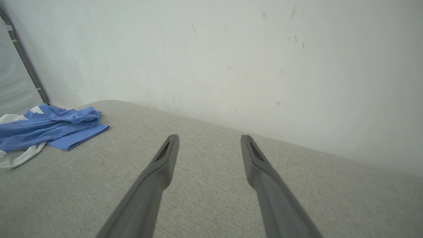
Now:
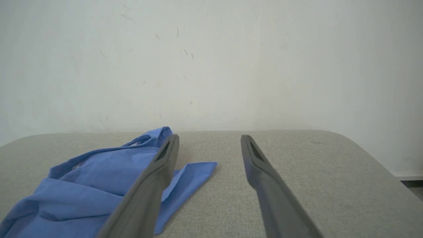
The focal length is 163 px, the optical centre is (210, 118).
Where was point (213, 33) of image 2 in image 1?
[346, 19]
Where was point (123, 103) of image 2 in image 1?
[200, 88]
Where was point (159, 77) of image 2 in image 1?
[248, 66]
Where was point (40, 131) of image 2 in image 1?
[119, 96]
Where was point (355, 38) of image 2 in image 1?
out of view
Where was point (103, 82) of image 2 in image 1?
[185, 62]
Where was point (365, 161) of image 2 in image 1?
out of view
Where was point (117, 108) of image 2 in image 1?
[192, 91]
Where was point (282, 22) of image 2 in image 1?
out of view
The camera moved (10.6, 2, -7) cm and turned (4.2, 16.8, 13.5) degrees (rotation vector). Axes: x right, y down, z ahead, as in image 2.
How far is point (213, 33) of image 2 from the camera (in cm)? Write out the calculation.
Same point in image 1: (346, 19)
Lens distortion: too large to triangulate
Depth by eye ≈ 44.6 cm
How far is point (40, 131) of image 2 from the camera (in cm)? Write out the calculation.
Same point in image 1: (119, 96)
Lens distortion: too large to triangulate
Depth by eye ≈ 72.6 cm
